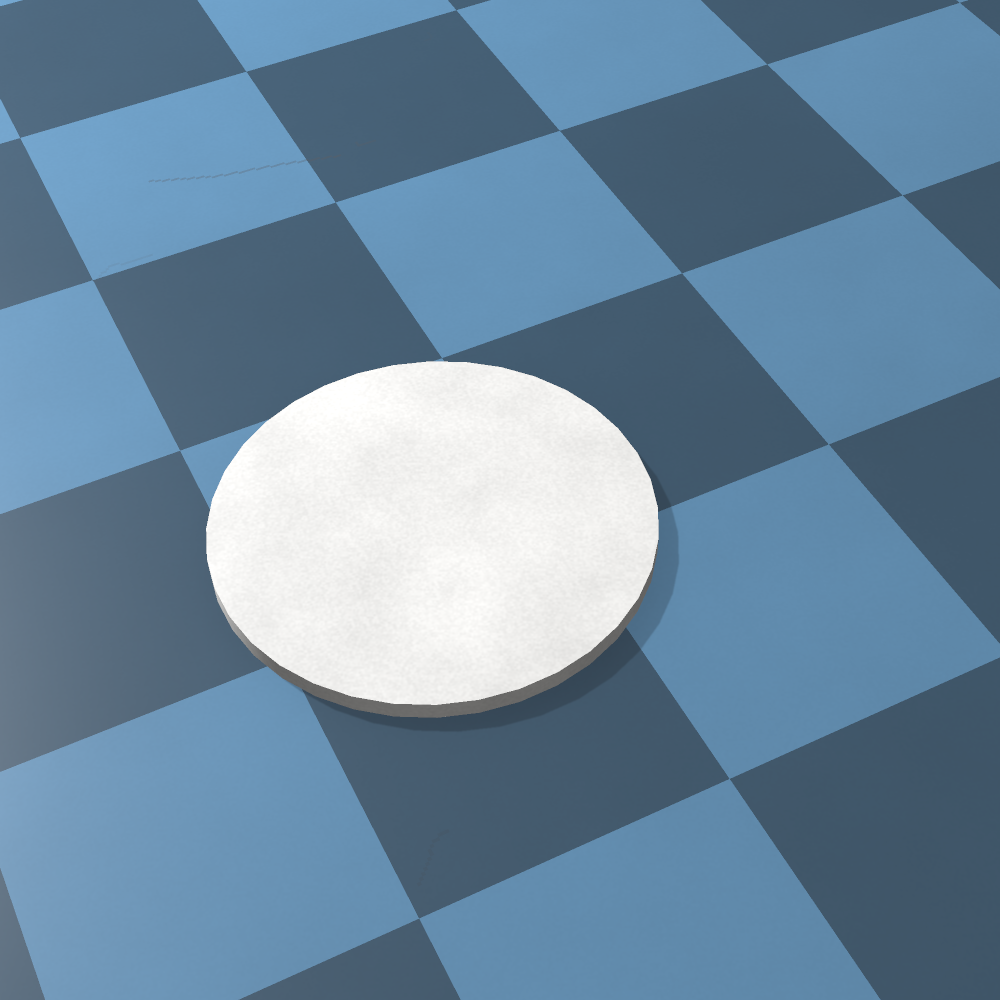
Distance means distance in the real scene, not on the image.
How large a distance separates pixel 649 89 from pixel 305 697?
7.77 inches

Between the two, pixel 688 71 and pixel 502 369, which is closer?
pixel 502 369

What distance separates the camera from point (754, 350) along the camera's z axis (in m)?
0.375

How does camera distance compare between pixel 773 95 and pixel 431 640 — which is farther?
pixel 773 95

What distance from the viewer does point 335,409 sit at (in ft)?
1.181

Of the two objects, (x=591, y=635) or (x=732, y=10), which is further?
(x=732, y=10)

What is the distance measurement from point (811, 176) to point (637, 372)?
79mm

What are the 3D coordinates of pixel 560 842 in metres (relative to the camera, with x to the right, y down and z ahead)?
(0.010, 0.058, 0.296)

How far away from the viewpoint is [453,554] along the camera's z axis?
333mm

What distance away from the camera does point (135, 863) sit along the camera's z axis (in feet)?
0.969

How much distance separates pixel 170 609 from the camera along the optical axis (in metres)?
0.331

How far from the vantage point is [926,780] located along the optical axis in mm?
303

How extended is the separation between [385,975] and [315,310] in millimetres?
160

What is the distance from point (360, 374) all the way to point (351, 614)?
6.3 centimetres

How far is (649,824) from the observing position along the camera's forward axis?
0.978 ft

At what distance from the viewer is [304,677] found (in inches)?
12.41

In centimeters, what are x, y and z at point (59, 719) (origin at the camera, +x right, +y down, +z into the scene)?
(-7.9, 3.9, 31.5)
